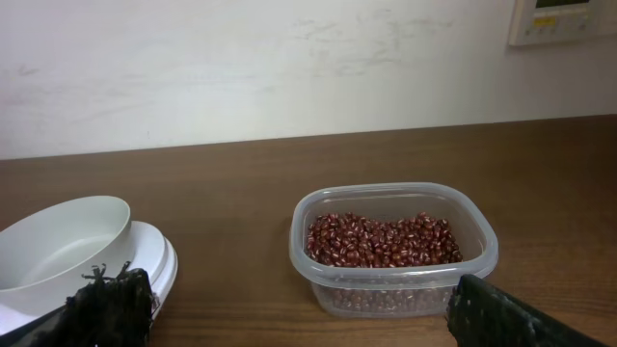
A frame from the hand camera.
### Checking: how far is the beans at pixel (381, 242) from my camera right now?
275 millimeters

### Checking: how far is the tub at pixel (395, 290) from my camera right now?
218 millimeters

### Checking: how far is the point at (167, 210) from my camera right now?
443 millimeters

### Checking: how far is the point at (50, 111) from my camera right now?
618 millimeters

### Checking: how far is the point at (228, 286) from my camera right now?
314 millimeters

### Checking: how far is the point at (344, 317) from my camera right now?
272 millimeters

